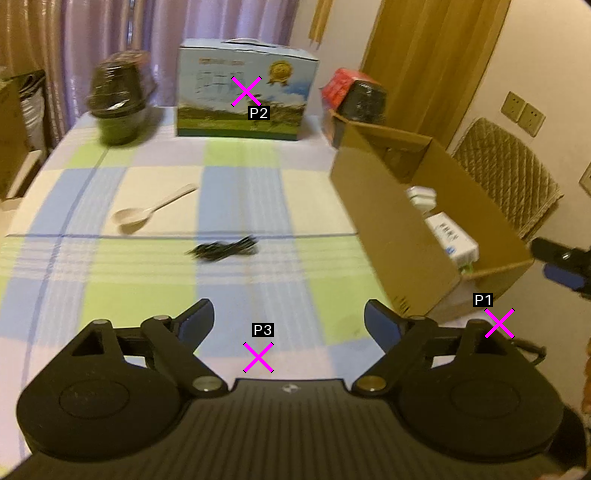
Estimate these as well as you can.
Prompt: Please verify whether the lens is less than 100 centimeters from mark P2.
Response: yep

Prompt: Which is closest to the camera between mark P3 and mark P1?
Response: mark P3

